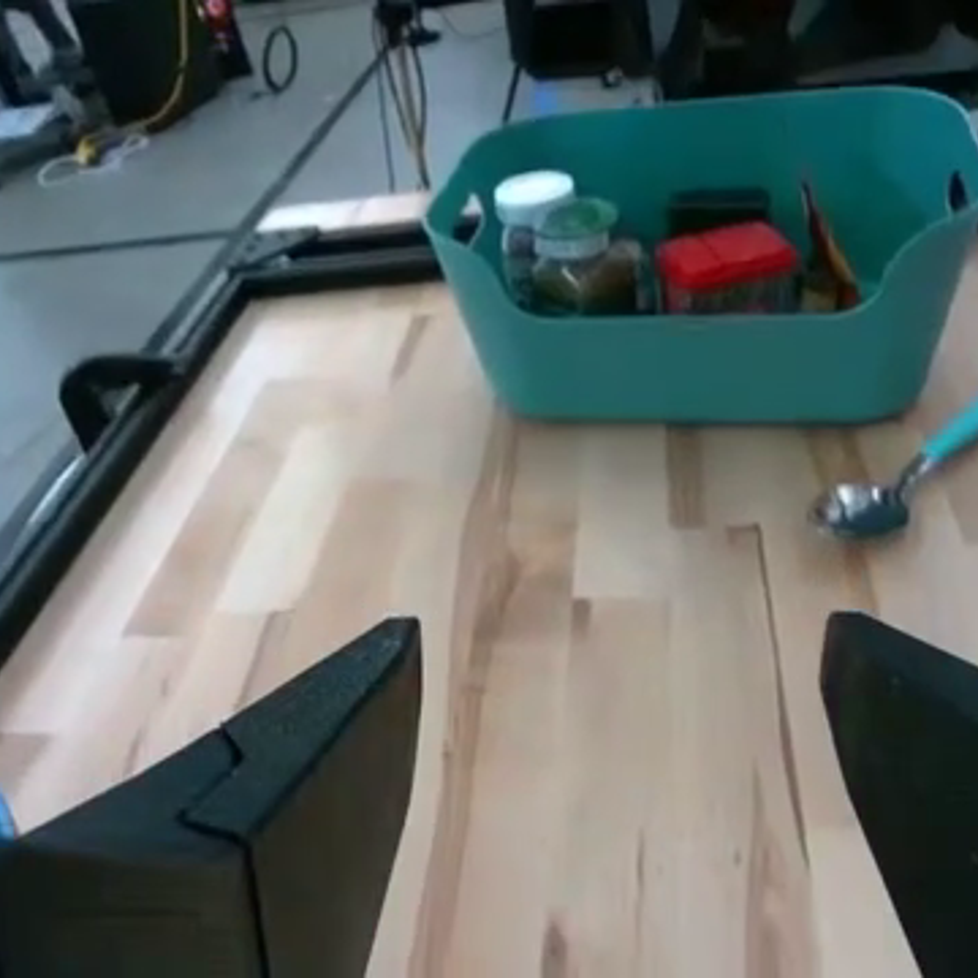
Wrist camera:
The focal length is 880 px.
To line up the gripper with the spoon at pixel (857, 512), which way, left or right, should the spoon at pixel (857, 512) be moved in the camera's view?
left
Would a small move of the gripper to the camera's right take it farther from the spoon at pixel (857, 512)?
no
